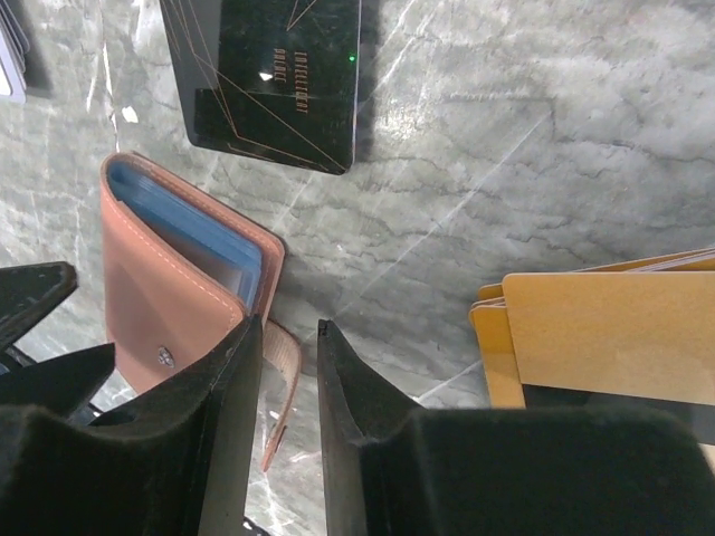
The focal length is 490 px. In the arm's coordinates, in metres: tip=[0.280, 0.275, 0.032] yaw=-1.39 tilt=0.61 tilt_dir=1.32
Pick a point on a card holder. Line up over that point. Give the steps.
Card holder: at (173, 309)
Where the gripper would land: (322, 289)
Offset right in the image ≈ -0.041 m
Offset up in the image ≈ -0.006 m
Image right, in the arm's axes = (cos(yaw), sin(yaw)) = (cos(-1.39), sin(-1.39)) = (0.180, -0.984)
Image up, in the arm's axes = (-sin(yaw), cos(yaw)) = (0.984, 0.180)
Move = offset right * image right + offset up * image up = -0.041 * (0.180, -0.984) + (-0.006) * (0.984, 0.180) = (-0.013, 0.039) m
New position = tip + move = (0.280, 0.275) + (-0.013, 0.039) = (0.267, 0.314) m
Distance to move = sqrt((-0.013)^2 + 0.039^2) = 0.041 m
Lined up already (within 0.02 m)? 0.041 >= 0.02, so no
